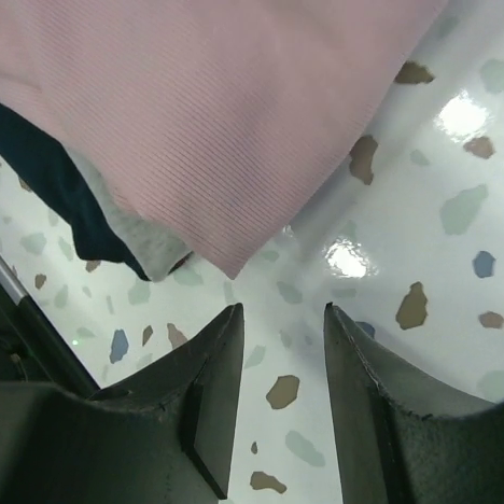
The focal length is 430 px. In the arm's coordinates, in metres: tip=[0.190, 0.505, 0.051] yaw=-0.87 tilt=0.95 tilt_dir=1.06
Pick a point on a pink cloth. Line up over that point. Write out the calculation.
Pink cloth: at (214, 110)
Where the gripper would land: (321, 305)
Offset right in the image ~ -0.009 m
Offset up in the image ~ 0.065 m
Image right, in the arm's axes = (cos(yaw), sin(yaw)) = (cos(-0.87), sin(-0.87)) = (0.645, -0.764)
Image up, in the arm's axes = (-sin(yaw), cos(yaw)) = (0.764, 0.645)
Move = offset right * image right + offset up * image up = -0.009 * (0.645, -0.764) + 0.065 * (0.764, 0.645) = (0.044, 0.049) m
New position = tip + move = (0.190, 0.505) + (0.044, 0.049) = (0.234, 0.554) m
Length of the move = sqrt(0.044**2 + 0.049**2) = 0.066 m
Lined up before moving (within 0.02 m)? 0.066 >= 0.02, so no
